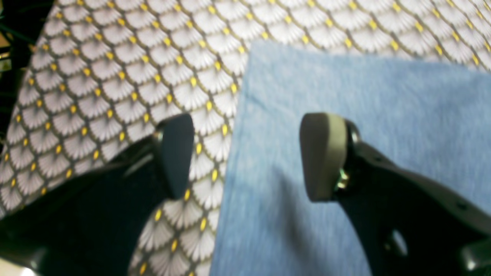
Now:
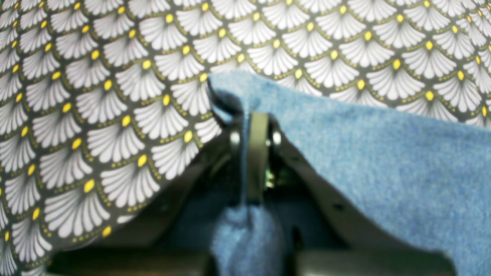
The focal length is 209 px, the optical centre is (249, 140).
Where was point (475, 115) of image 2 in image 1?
[428, 55]
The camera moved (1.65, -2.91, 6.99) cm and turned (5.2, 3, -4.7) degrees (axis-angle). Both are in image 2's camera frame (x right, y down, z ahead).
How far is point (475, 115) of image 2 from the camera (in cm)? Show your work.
Match in image 1: (428, 55)
Lens distortion: too large to triangulate
Estimated depth ≈ 11.7 cm
